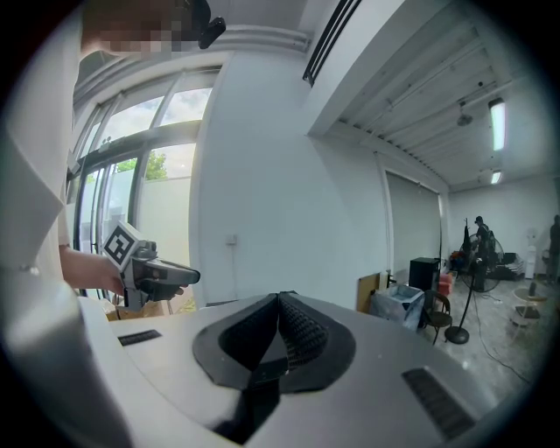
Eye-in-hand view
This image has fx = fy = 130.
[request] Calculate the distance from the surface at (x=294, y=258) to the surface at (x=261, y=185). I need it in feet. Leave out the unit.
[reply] 2.5
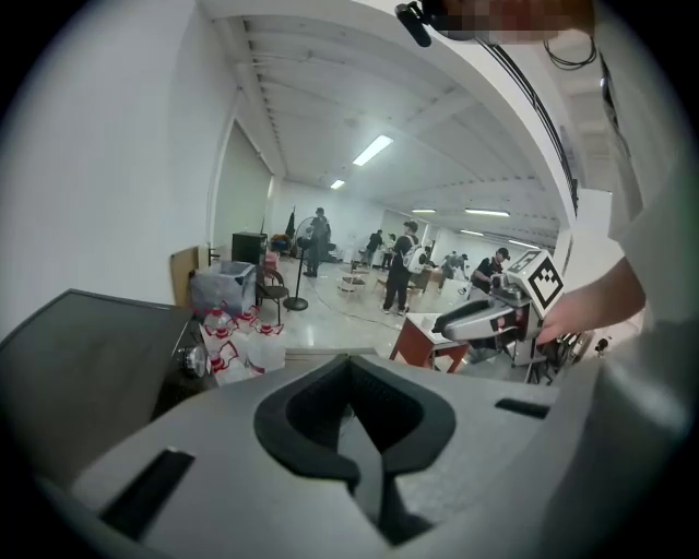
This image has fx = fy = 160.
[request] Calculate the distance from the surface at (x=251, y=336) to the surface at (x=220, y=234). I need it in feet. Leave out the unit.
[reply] 6.4
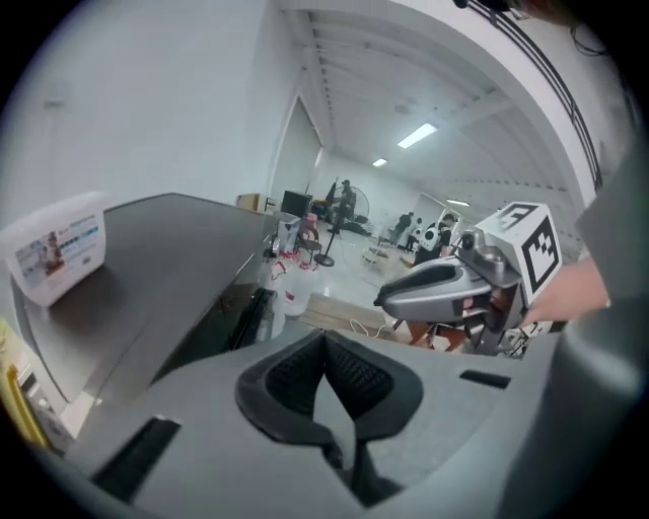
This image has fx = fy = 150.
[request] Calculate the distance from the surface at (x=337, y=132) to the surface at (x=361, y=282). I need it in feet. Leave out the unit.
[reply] 13.5
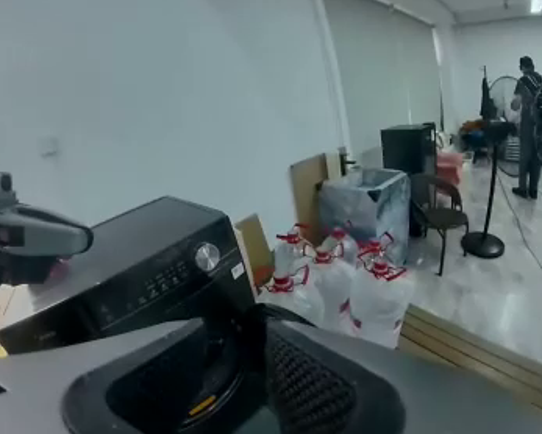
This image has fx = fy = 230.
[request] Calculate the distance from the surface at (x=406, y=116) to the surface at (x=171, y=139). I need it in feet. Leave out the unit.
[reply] 11.1
